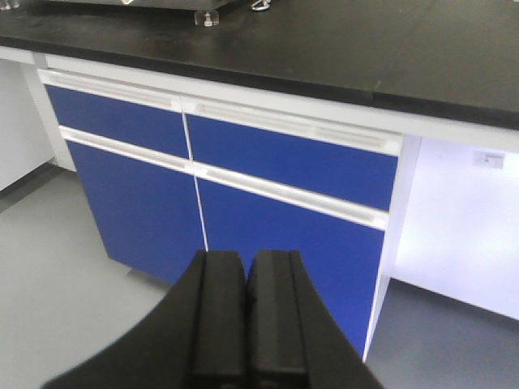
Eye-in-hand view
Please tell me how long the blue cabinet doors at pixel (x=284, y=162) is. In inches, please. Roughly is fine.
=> Roughly 15 inches.
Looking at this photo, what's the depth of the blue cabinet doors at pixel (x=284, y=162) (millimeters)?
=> Depth: 709 millimeters.
